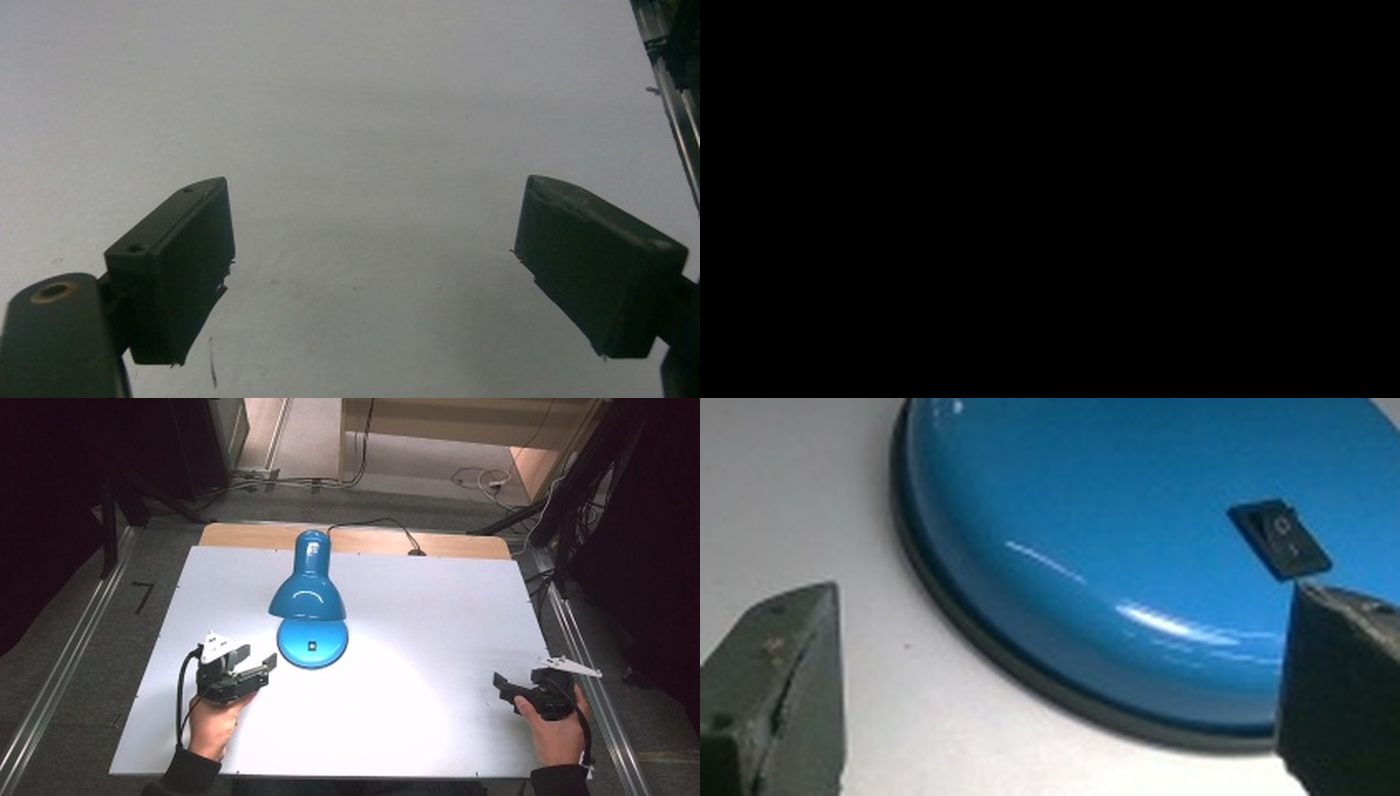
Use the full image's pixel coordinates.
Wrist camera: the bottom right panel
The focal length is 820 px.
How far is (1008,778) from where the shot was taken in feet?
0.521

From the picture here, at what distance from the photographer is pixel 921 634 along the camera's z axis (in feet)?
0.572

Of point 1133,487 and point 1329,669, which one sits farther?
point 1133,487

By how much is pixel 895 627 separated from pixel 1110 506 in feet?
0.175

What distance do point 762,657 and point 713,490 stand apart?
11.9cm

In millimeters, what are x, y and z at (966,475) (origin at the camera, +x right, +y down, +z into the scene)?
(-18, -26, 176)

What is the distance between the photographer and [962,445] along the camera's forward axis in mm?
181

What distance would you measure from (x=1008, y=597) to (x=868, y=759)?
43mm

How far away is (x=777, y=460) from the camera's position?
7.68 inches

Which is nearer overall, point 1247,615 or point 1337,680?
point 1337,680

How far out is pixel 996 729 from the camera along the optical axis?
0.165 metres

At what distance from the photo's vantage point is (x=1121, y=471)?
0.188 m

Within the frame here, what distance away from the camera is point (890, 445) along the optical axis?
20.8 cm

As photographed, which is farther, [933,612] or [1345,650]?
[933,612]

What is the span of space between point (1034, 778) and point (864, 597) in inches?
2.13

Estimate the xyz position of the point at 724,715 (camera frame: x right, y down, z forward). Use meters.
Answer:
(-0.028, 0.010, 0.069)

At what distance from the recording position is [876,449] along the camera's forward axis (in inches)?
8.11
